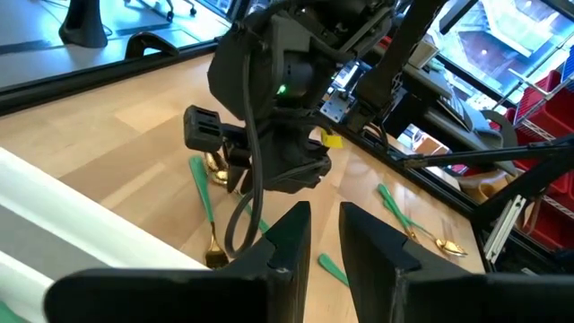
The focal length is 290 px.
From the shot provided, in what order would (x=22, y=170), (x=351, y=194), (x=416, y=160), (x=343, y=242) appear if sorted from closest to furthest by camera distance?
1. (x=343, y=242)
2. (x=22, y=170)
3. (x=351, y=194)
4. (x=416, y=160)

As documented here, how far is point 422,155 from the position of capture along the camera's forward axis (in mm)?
649

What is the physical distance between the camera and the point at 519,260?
26.63 inches

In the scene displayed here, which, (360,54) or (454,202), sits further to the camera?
(454,202)

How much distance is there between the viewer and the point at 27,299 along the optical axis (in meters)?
0.200

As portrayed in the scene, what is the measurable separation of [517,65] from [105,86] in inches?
137.59

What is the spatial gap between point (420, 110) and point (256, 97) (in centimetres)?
87.2

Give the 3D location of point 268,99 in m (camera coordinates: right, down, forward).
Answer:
(-0.015, -0.047, 0.209)

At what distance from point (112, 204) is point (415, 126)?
36.60 inches

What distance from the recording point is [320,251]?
15.36 inches

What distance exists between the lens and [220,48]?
0.217 meters

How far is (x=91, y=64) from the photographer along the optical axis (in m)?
1.782

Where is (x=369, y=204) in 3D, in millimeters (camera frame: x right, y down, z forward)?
(143, 71, 523)

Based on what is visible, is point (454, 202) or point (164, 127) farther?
point (454, 202)

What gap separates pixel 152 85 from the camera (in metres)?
0.472

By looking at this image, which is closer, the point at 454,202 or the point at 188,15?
the point at 454,202

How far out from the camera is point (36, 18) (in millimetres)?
1825

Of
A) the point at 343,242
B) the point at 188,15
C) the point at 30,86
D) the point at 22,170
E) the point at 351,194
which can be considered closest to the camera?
the point at 343,242

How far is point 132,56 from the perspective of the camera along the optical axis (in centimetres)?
50.6

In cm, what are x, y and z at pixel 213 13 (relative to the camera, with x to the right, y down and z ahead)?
(-87.2, -171.6, 328.5)

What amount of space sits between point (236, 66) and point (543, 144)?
24.98 inches

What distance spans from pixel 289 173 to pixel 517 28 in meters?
3.421

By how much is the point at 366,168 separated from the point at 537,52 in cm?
312.9
